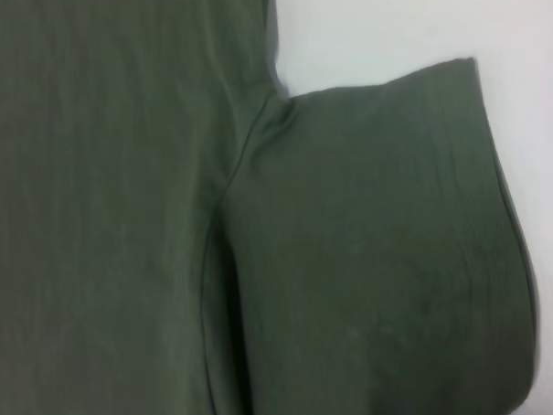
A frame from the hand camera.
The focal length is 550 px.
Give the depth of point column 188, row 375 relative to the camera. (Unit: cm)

25.4 cm from the camera.

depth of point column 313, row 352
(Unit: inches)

About 9.0 in from the camera.

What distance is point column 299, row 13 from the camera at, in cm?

25.6 cm, roughly.

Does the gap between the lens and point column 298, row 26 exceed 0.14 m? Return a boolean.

True

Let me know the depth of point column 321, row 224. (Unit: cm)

About 23.7 cm from the camera.

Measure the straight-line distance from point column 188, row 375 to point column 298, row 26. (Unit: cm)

Estimated: 16.7 cm.

